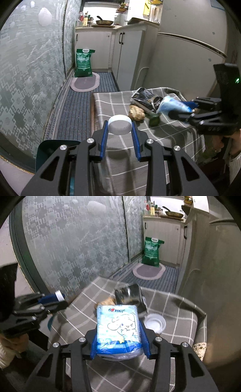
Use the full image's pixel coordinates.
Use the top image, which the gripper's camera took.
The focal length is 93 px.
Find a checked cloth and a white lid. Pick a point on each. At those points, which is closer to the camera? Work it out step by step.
Checked cloth: at (158, 135), depth ≈ 16.7 cm
White lid: at (120, 125), depth ≈ 10.8 cm
Depths: 10.8 < 16.7
Closer: white lid
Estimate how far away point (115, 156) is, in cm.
11.8
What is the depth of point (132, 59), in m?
0.61
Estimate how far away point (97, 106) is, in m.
0.20
